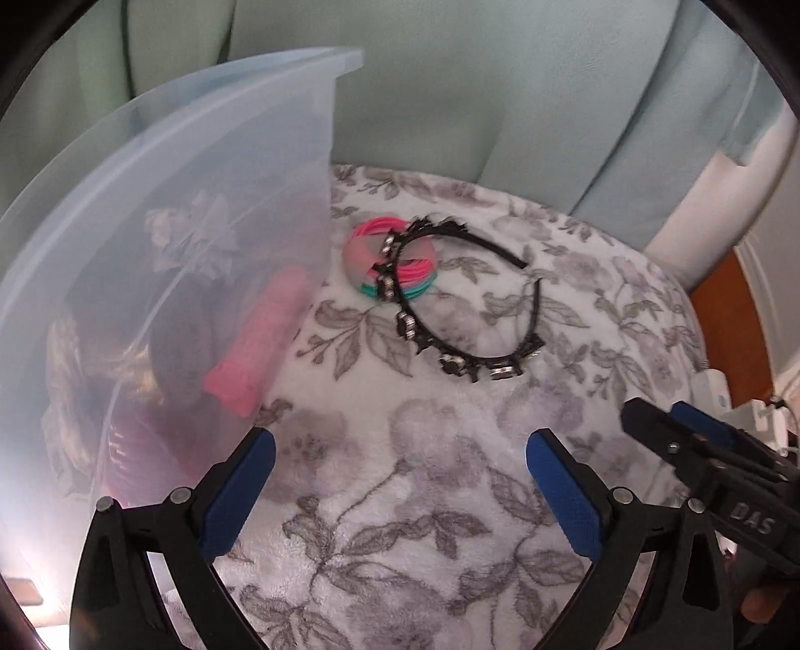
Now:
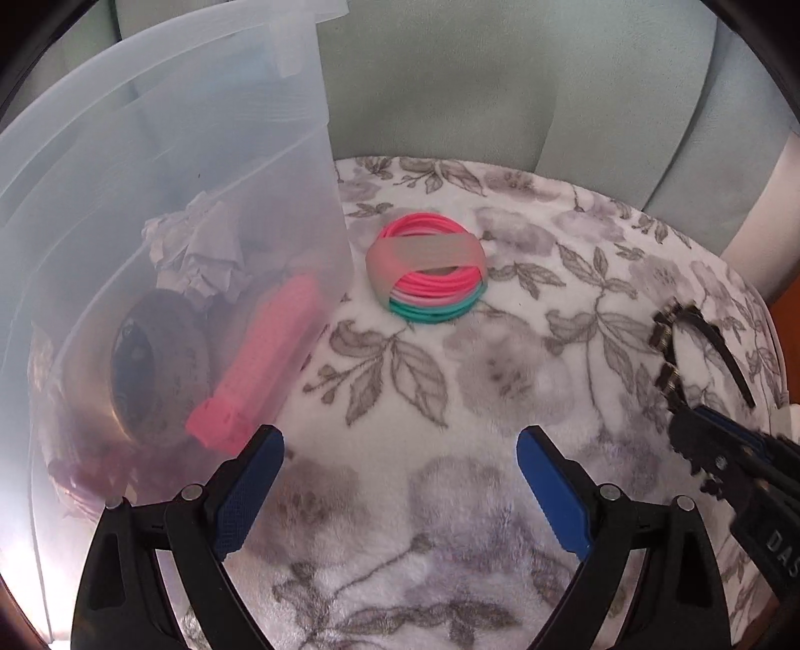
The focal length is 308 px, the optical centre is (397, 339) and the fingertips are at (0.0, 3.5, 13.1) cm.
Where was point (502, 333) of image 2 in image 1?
[449, 309]
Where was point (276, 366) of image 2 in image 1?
[274, 337]
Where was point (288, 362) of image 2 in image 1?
[284, 334]
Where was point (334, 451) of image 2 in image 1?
[326, 400]
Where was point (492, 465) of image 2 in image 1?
[449, 404]
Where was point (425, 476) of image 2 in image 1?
[400, 414]
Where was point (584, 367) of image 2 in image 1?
[514, 334]
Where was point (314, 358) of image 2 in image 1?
[303, 329]
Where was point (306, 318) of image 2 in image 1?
[297, 301]
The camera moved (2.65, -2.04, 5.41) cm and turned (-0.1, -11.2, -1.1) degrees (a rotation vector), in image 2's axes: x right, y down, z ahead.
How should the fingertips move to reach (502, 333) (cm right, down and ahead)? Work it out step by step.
Same point in image 1: (449, 309)
Lens distortion: small
With the camera's turn undone = (449, 309) rotated by (0.1, 11.2, 1.1) degrees = (515, 308)
Parallax in y = 308 - 333 = -25 px
Pixels from centre = 308 - 339 = -31 px
Depth = (focal length * move down - pixels from centre * move ahead) / parallax = (308 * (-2.04) - (-31) * 5.41) / (-25) = (-628.32 - (-167.71)) / (-25) = -460.61 / (-25) = 18.4 cm
Right of the camera ~ 6.6 cm
Down from the camera ~ -0.4 cm
From the fingertips = (right, down, depth) - fingertips = (6.6, -0.4, 18.4) - (0.0, 3.5, 13.1) = (6.6, -3.9, 5.3) cm
Between the fingers? no
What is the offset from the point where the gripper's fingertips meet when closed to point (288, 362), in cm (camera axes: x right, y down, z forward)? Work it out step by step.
Same point in image 1: (284, 334)
Lens distortion: small
With the camera's turn undone = (284, 334) rotated by (0.1, 11.2, 1.1) degrees = (349, 332)
Parallax in x = 349 - 288 = 61 px
Pixels from centre = 349 - 397 = -48 px
Depth = (focal length * move right - pixels from centre * move ahead) / parallax = (308 * 2.65 - (-48) * 5.41) / 61 = (816.2 - (-259.68)) / 61 = 1075.88 / 61 = 17.6 cm
Right of the camera ~ -6.5 cm
Down from the camera ~ 1.4 cm
From the fingertips = (right, down, depth) - fingertips = (-6.5, 1.4, 17.6) - (0.0, 3.5, 13.1) = (-6.5, -2.1, 4.5) cm
Between the fingers? no
